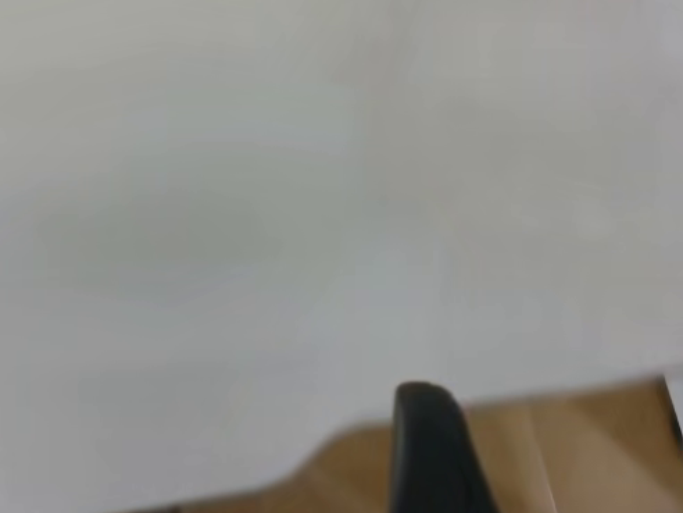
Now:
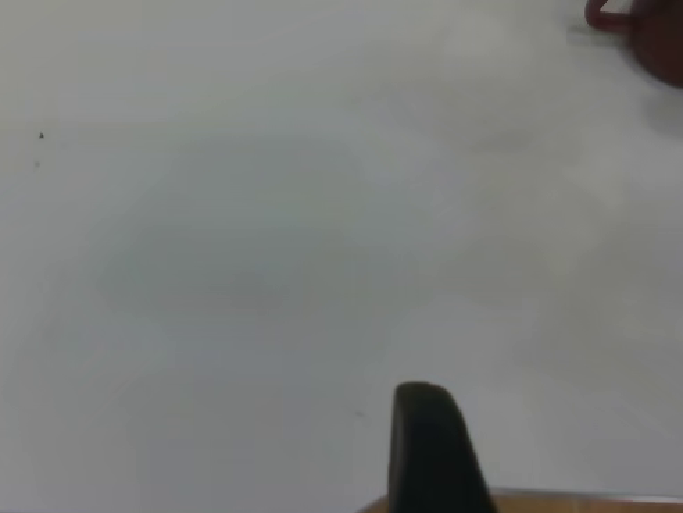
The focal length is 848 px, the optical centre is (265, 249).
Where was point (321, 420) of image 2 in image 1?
[250, 379]
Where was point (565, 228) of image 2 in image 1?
[456, 137]
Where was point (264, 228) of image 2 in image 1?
[156, 195]
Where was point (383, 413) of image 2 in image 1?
[310, 359]
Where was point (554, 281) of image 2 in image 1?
[454, 193]
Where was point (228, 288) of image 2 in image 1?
[131, 264]
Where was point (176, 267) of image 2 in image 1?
[73, 253]
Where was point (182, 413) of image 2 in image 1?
[108, 402]
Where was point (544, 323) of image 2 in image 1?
[451, 237]
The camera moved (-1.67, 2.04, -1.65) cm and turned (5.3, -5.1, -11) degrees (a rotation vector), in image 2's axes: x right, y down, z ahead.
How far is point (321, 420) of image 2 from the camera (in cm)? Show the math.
Match in image 1: (250, 379)
Lens distortion: small
Without the rotation = (250, 379) rotated by (-5.3, 5.1, 11) degrees = (293, 462)
Disparity in y = 462 - 420 = 42 px
Pixels from centre = 462 - 249 = 213 px
Depth = (focal length * move down - pixels from centre * move ahead) / disparity = (848 * 2.04 - 213 * (-1.65)) / 42 = (1729.92 - (-351.45)) / 42 = 2081.37 / 42 = 49.6 cm
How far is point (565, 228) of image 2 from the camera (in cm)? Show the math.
Match in image 1: (456, 137)
Lens distortion: small
Without the rotation = (456, 137) rotated by (-5.3, 5.1, 11) degrees = (546, 260)
Disparity in y = 260 - 228 = 32 px
Pixels from centre = 260 - 249 = 11 px
Depth = (focal length * move down - pixels from centre * move ahead) / disparity = (848 * 2.04 - 11 * (-1.65)) / 32 = (1729.92 - (-18.15)) / 32 = 1748.07 / 32 = 54.6 cm
